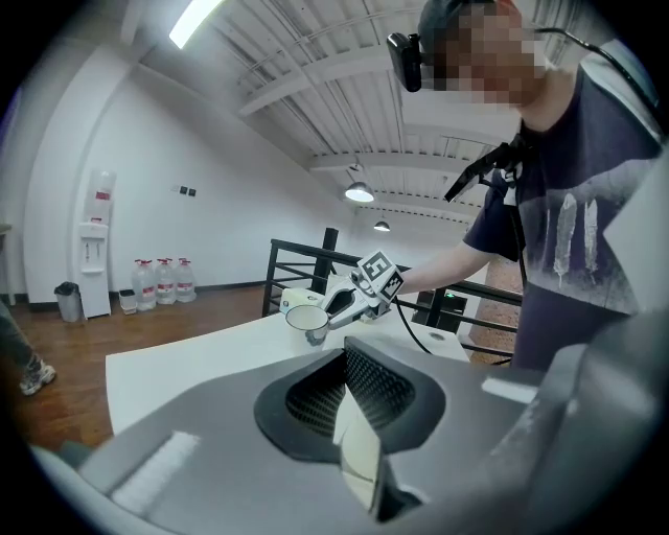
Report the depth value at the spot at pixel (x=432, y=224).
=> 3782 mm
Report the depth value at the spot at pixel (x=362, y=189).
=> 2232 mm
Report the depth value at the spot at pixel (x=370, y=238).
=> 4229 mm
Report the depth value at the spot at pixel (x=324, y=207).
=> 3533 mm
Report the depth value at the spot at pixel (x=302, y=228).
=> 3172 mm
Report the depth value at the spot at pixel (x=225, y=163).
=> 1610 mm
